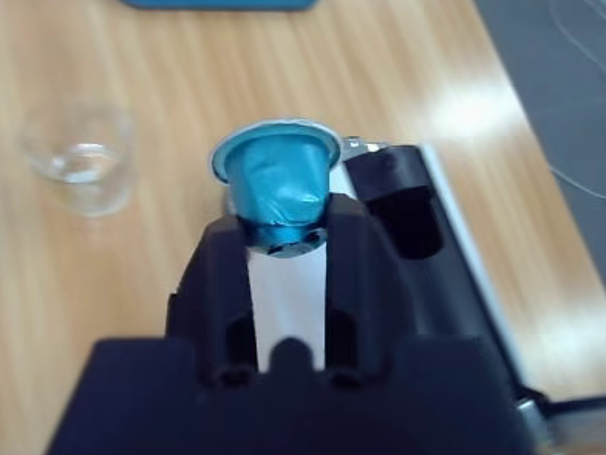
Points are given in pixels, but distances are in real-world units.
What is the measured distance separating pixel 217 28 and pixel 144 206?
21.5 centimetres

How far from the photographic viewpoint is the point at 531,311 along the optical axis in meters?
0.505

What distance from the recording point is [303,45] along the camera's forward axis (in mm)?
515

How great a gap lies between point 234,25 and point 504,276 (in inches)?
15.75

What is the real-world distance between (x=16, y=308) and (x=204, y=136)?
0.723 feet

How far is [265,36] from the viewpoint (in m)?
0.503

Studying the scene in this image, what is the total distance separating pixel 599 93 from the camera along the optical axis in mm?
1858

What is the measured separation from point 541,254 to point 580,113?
5.094ft

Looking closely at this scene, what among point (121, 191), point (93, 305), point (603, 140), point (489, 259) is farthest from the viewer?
point (603, 140)

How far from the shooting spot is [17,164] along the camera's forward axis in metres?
0.384

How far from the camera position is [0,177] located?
37.7 centimetres

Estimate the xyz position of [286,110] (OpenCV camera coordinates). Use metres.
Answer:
(-0.017, -0.123, 0.484)

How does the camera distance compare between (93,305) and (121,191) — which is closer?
(93,305)

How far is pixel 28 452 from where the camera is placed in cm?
32.7

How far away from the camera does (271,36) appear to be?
19.91 inches

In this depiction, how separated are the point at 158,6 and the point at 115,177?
7.60 inches

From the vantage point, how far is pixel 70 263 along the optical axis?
0.374m

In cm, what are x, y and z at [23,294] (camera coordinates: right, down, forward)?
(-22.1, 5.3, 35.6)

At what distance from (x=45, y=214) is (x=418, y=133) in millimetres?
390

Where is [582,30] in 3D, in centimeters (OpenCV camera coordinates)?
(116.0, -82.0, 194.6)

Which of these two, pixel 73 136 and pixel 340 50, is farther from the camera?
pixel 340 50

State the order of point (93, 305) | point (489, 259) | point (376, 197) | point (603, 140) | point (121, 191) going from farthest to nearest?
point (603, 140), point (489, 259), point (121, 191), point (93, 305), point (376, 197)

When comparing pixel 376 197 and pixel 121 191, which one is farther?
pixel 121 191
